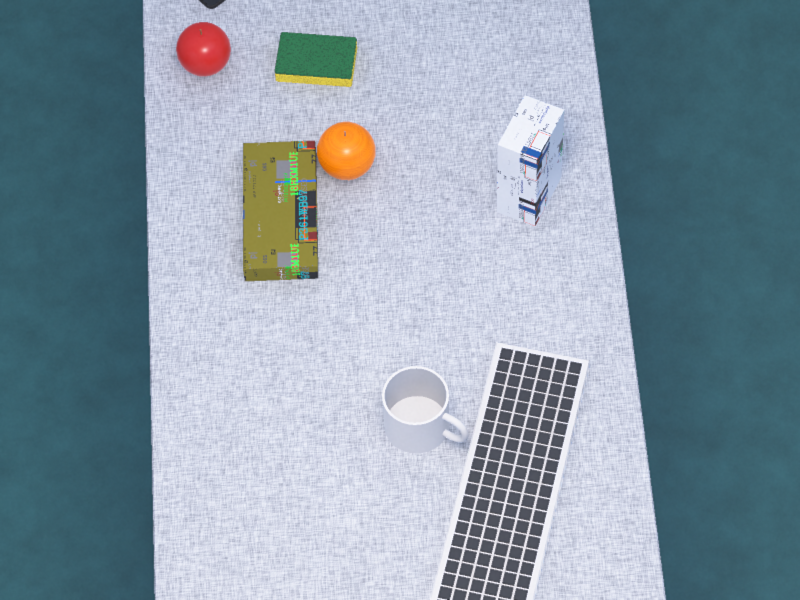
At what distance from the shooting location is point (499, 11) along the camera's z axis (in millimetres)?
3860

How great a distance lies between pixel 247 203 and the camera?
3659 mm

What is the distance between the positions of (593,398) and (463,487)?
224mm

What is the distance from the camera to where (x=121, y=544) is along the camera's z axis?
433.6 cm

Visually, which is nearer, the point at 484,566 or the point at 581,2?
the point at 484,566

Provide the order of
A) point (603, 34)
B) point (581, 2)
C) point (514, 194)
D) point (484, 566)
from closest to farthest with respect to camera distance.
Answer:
point (484, 566) < point (514, 194) < point (581, 2) < point (603, 34)

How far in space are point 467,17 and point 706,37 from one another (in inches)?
42.57

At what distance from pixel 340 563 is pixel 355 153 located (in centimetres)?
59.9

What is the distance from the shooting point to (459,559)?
339.2 cm

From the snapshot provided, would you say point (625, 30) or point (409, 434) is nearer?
point (409, 434)

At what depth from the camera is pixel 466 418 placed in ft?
11.535

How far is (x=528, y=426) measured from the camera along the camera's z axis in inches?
137.32

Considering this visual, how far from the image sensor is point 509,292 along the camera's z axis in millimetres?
3614

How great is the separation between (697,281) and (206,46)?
1179 mm

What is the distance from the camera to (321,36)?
12.511ft

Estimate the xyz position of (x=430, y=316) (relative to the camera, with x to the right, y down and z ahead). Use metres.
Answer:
(0.042, 0.023, 3.598)

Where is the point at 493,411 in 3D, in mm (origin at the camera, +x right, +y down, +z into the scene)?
(125, 149, 3501)
